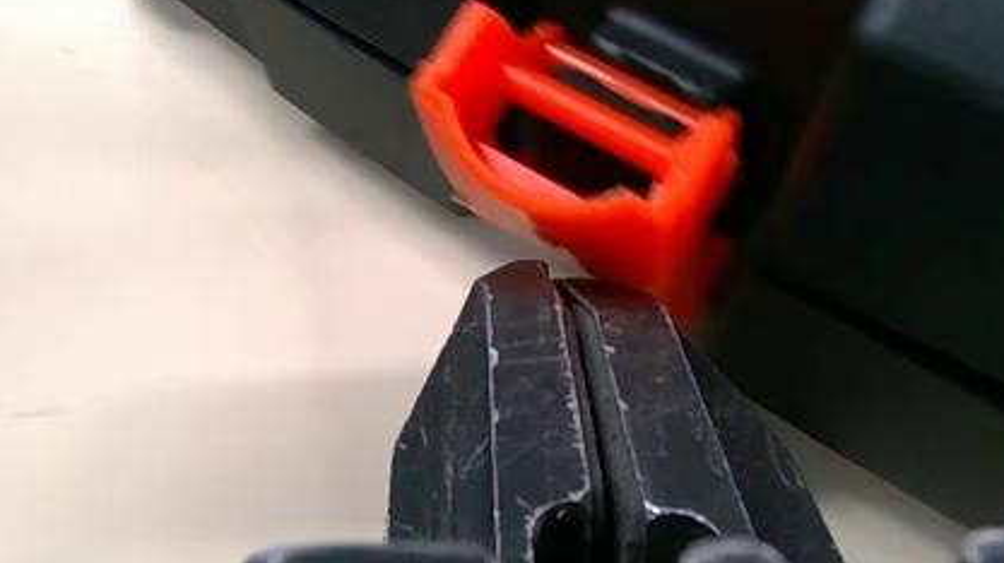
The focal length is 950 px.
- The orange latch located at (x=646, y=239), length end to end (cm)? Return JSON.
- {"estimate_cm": 3.2}
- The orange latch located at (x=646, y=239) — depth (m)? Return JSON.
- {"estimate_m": 0.084}
